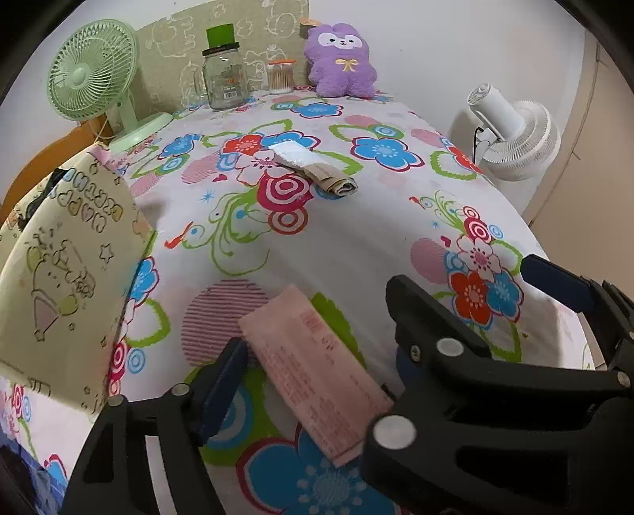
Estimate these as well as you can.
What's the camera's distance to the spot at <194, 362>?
117 millimetres

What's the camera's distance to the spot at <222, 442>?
93 millimetres

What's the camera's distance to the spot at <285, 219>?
176 millimetres

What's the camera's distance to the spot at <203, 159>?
241 millimetres

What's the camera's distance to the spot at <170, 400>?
62 millimetres

